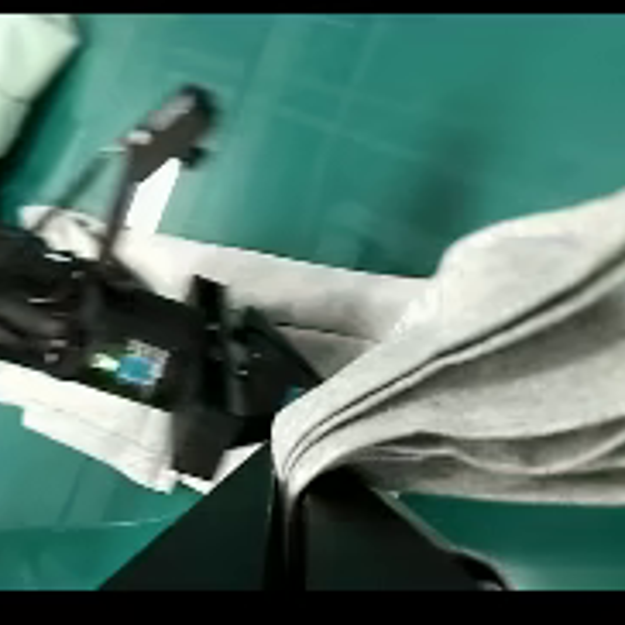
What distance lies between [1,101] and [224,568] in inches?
26.25

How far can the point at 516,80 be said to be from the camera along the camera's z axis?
440 millimetres

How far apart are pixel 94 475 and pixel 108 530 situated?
4.3 centimetres

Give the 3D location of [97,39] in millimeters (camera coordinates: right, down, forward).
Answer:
(-181, -230, 663)

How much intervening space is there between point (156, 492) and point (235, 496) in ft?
1.428

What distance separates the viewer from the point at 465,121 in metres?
0.452

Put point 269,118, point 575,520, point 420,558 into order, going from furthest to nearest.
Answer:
point 269,118
point 575,520
point 420,558

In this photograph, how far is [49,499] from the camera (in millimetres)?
611

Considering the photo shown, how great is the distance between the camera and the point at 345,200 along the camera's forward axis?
0.491 meters

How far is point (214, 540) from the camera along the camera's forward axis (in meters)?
0.116

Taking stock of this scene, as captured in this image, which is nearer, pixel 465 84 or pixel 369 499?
pixel 369 499

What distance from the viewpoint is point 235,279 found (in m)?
0.521

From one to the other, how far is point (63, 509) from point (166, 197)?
0.841 ft

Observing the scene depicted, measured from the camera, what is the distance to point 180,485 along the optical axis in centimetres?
53.1

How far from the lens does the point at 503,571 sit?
15.93 inches

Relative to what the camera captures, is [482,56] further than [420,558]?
Yes

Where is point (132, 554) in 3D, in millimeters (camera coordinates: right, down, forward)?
(-129, 174, 550)

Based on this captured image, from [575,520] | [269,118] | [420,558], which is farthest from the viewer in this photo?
[269,118]

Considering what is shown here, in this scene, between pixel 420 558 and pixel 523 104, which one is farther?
pixel 523 104

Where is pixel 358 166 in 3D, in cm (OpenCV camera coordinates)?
(2.8, -8.9, 48.9)

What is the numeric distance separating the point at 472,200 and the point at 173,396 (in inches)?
7.75

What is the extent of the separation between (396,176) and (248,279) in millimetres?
116

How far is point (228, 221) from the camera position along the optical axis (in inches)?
21.36
